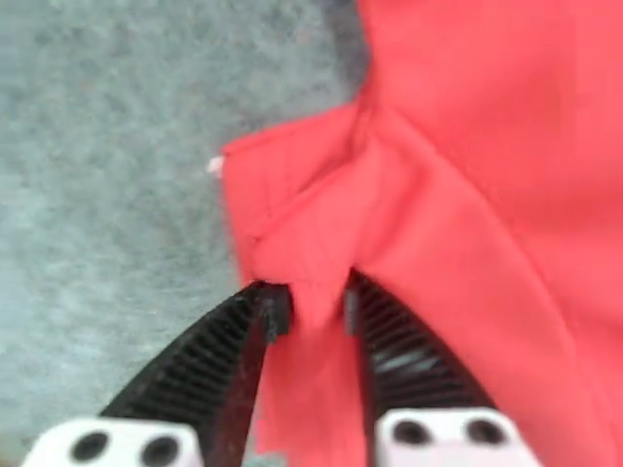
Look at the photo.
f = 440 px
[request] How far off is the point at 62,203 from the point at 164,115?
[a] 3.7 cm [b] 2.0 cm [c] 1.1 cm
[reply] [a] 3.7 cm
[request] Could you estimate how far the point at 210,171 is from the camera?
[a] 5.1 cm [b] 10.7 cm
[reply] [b] 10.7 cm
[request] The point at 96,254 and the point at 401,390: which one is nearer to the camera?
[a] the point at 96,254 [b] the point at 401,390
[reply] [b] the point at 401,390
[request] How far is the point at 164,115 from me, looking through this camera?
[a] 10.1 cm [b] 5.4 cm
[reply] [a] 10.1 cm
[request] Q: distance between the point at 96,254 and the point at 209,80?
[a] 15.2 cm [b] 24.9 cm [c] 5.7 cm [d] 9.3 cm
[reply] [c] 5.7 cm
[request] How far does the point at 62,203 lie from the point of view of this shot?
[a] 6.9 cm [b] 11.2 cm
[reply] [b] 11.2 cm
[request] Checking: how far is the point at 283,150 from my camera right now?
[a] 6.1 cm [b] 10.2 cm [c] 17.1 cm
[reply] [b] 10.2 cm
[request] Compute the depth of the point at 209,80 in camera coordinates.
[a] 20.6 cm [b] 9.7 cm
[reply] [b] 9.7 cm
